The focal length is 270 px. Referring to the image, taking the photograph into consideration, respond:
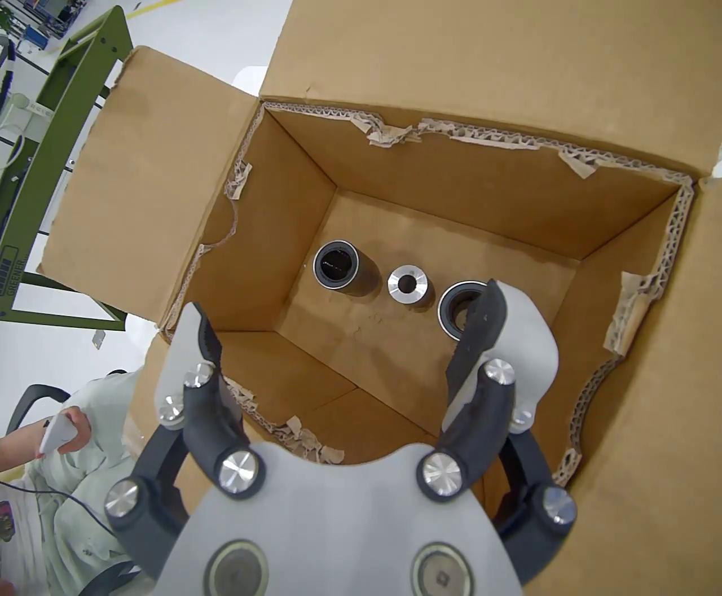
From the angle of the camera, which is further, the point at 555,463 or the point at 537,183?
the point at 537,183

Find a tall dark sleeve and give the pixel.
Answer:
(342, 267)

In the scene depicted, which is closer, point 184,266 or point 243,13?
point 184,266

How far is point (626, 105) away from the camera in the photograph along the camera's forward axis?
114 millimetres

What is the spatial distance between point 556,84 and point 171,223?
0.287m

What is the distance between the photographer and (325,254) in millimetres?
276

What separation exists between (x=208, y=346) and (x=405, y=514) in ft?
0.261

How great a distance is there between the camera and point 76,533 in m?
0.486

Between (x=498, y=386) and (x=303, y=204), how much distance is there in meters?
0.298

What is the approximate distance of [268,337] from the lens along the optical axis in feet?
1.097

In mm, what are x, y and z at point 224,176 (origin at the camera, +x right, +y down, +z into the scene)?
(-111, -97, 233)

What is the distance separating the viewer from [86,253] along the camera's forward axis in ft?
0.720

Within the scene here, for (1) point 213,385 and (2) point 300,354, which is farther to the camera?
(2) point 300,354

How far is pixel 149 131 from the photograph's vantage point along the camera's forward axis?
0.717 feet

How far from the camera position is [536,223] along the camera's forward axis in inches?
8.43

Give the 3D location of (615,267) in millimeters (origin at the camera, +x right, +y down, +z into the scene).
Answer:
(167, -12, 157)

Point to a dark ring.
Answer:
[457,307]

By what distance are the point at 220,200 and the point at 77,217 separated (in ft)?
0.391

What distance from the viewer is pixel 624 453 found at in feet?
0.338

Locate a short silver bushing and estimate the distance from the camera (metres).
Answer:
[410,286], 0.270 metres
